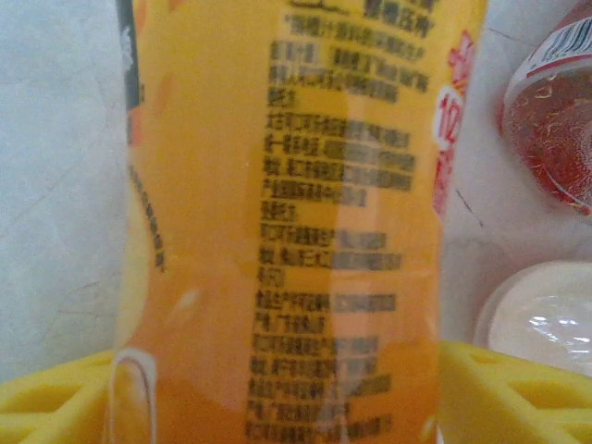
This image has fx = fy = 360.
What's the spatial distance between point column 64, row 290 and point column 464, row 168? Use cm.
12.2 cm

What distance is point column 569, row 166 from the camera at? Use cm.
11.1 cm

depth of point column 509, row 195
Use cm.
12.6 cm

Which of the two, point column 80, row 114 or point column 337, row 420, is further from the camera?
point column 80, row 114

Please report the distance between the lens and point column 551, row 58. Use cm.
10.1 cm

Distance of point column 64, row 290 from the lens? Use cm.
8.7 cm

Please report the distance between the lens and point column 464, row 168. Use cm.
12.0 cm

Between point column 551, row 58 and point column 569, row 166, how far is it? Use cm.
3.3 cm

